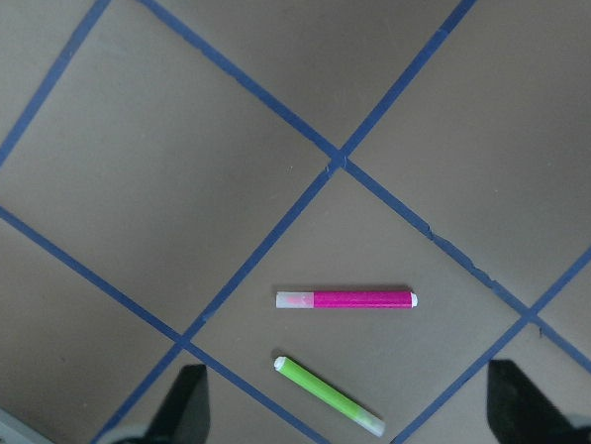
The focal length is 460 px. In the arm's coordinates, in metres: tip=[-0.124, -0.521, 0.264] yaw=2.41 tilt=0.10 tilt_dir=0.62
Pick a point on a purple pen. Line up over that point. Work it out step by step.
Purple pen: at (323, 299)
Spot straight below the gripper: (330, 216)
Gap right in the image ~ -0.008 m
Gap up in the image ~ -0.078 m
Image right, in the arm's axes = (cos(yaw), sin(yaw)) = (cos(2.41), sin(2.41)) = (-0.744, 0.668)
Image up, in the arm's axes = (-sin(yaw), cos(yaw)) = (-0.668, -0.744)
Move = gap right * image right + gap up * image up = -0.008 * (-0.744, 0.668) + (-0.078) * (-0.668, -0.744) = (0.058, 0.053) m
Goal = tip + move = (-0.124, -0.521) + (0.058, 0.053) = (-0.066, -0.468) m
Distance to move = sqrt(0.058**2 + 0.053**2) = 0.079 m
Lined up already (within 0.02 m)? 0.079 >= 0.02, so no
